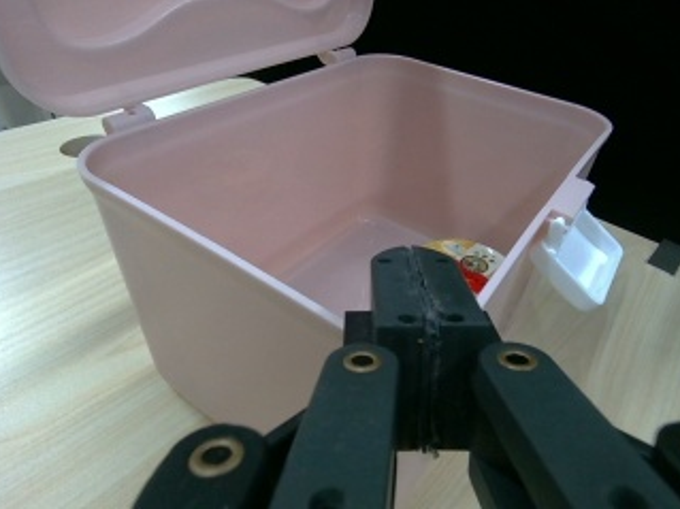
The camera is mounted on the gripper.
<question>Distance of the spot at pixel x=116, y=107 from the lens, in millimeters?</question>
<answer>207 millimeters.</answer>
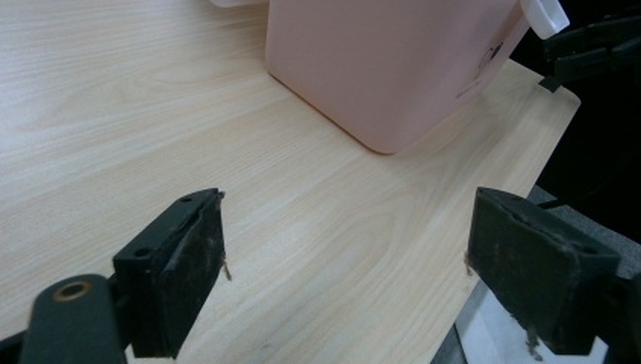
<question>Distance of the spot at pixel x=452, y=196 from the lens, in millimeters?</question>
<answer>240 millimeters.</answer>
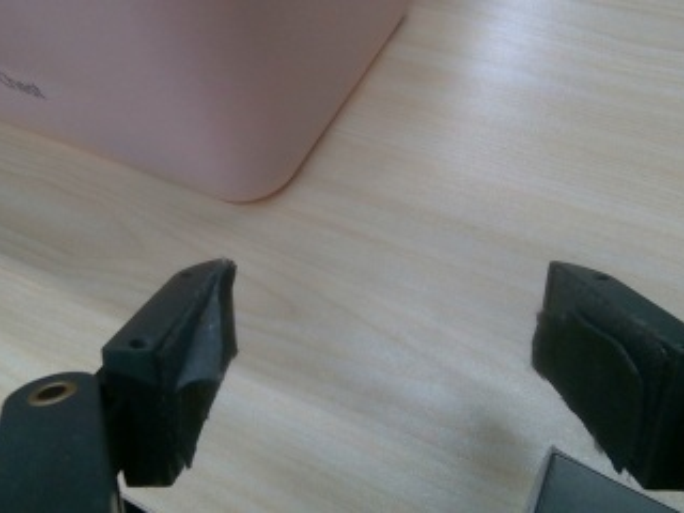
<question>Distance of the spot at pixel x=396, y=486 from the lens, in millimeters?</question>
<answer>121 millimeters.</answer>
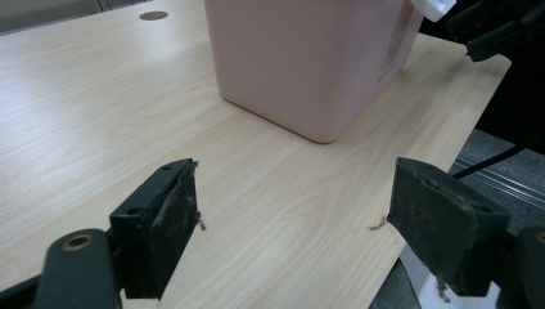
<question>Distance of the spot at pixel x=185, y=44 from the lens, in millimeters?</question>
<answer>414 millimeters.</answer>
